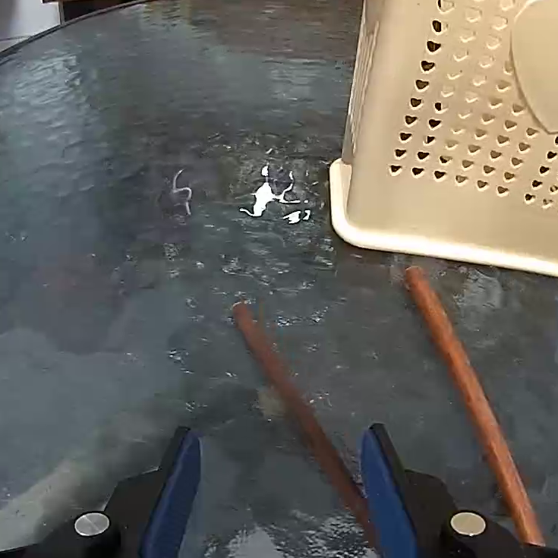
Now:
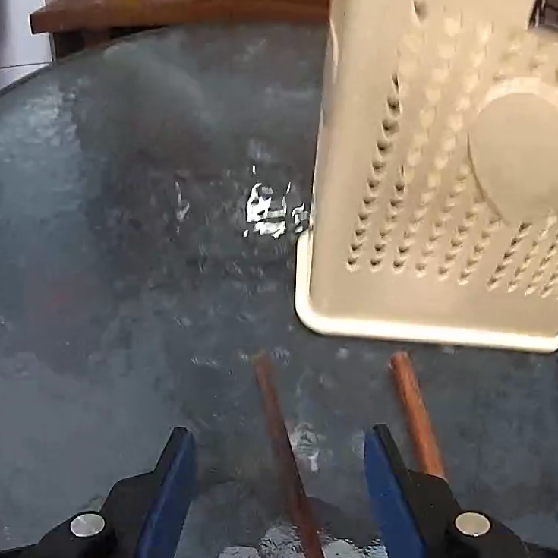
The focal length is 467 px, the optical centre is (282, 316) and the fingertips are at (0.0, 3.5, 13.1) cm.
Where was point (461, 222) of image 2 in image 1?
[501, 130]
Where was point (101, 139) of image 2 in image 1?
[110, 99]
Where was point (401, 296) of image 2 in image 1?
[441, 209]
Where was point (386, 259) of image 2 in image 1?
[428, 167]
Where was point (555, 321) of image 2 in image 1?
out of view
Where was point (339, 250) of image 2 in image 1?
[383, 155]
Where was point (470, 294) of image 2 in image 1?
[506, 209]
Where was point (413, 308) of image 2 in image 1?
[451, 223]
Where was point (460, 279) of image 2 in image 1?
[498, 192]
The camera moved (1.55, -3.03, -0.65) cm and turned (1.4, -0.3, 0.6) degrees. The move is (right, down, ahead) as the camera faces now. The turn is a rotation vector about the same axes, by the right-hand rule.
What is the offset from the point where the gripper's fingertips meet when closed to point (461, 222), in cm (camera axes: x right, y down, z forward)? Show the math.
Match in image 1: (501, 130)
Lens distortion: too large to triangulate
Estimated depth ≈ 14.7 cm
Right of the camera ≈ 6.0 cm
Down from the camera ≈ -3.2 cm
Offset = (right, down, depth) − fingertips = (6.0, -3.2, 14.7) − (0.0, 3.5, 13.1) = (6.0, -6.7, 1.6) cm
Between the fingers? no
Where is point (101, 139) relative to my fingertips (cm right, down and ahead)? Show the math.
Match in image 1: (110, 99)
Lens distortion: too large to triangulate
Estimated depth ≈ 28.6 cm
Right of the camera ≈ -12.4 cm
Down from the camera ≈ -12.1 cm
Offset = (right, down, depth) − fingertips = (-12.4, -12.1, 28.6) − (0.0, 3.5, 13.1) = (-12.4, -15.6, 15.5) cm
Between the fingers? no
